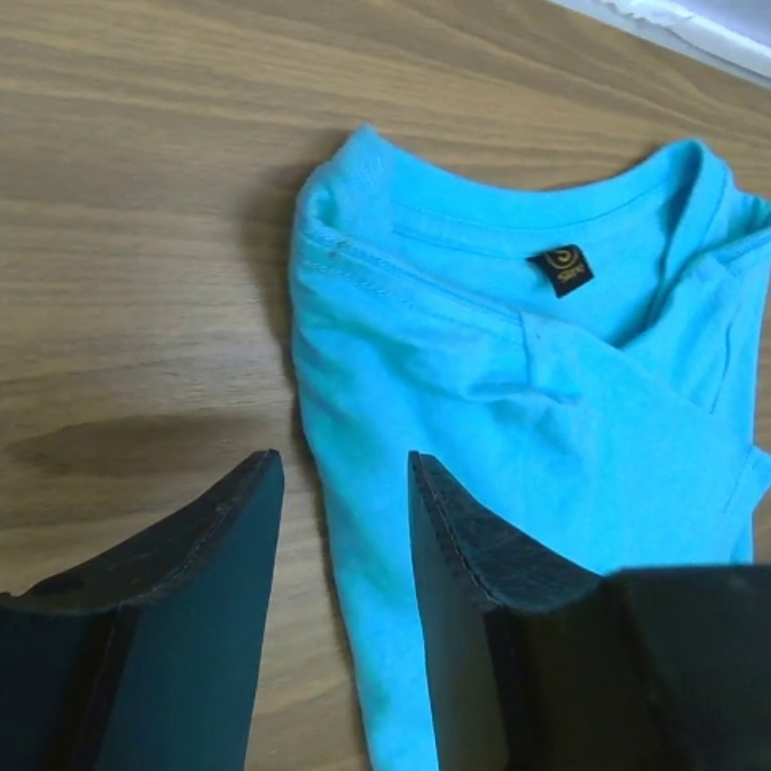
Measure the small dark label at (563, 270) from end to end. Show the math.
True size: about 1.6 cm
Edges: (551, 249), (574, 287)
Size in pixels = sqrt((574 - 551)^2 + (287 - 249)^2) = 44 px
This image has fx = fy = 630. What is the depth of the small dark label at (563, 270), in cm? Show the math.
Depth = focal length * true size / size in pixels = 630 * 1.6 / 44 = 22.9 cm
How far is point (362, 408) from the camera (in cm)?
17.7
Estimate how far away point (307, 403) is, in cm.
17.7
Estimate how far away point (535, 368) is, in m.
0.204
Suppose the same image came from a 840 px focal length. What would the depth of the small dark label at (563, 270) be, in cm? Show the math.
Depth = focal length * true size / size in pixels = 840 * 1.6 / 44 = 30.5 cm
